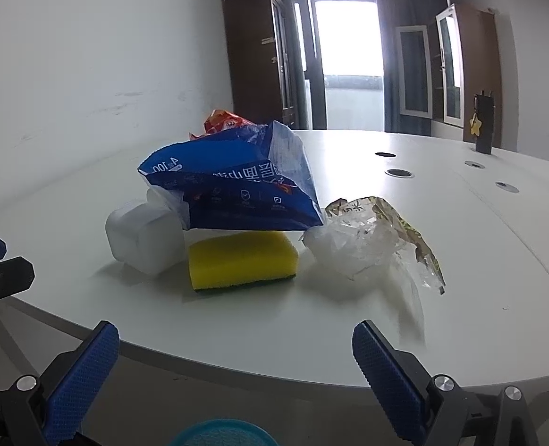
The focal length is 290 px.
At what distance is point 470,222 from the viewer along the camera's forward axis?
0.344 meters

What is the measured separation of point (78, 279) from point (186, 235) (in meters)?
0.135

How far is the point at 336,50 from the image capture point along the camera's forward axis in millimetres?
2942

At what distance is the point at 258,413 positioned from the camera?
0.783 m

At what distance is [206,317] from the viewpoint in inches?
8.20

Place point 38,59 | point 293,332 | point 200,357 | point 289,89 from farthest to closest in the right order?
point 289,89 > point 38,59 > point 293,332 > point 200,357

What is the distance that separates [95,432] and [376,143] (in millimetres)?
1349

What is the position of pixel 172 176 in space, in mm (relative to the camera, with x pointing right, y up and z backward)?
(-90, 42, -245)

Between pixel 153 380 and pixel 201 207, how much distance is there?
931mm

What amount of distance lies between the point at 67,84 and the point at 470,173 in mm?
1335

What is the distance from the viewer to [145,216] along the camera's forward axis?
0.253 metres

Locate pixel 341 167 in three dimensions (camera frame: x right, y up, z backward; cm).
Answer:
(14.6, 12.0, -60.6)

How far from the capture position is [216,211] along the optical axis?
0.269 m

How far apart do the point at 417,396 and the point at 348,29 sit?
12.035ft

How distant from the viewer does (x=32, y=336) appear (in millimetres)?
691

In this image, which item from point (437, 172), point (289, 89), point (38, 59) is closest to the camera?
point (437, 172)

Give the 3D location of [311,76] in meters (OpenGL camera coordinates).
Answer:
(0.481, 1.747, -3.130)

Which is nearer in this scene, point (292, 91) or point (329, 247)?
point (329, 247)

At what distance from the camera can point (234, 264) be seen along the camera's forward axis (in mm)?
231

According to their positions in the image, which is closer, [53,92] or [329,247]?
[329,247]

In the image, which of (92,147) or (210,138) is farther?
(92,147)

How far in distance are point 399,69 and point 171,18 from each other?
2.409 meters

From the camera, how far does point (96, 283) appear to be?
0.823 feet
